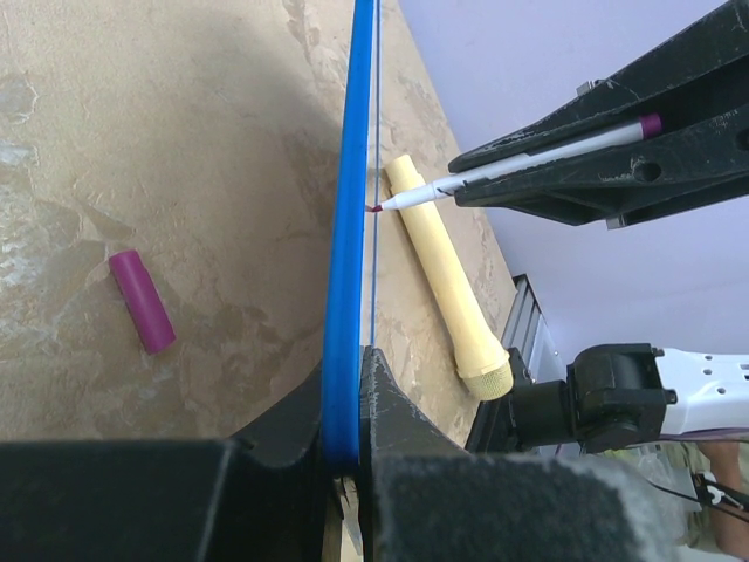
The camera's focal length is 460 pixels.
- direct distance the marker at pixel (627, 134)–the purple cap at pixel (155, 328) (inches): 8
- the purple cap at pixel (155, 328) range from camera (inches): 7
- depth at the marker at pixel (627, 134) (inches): 8
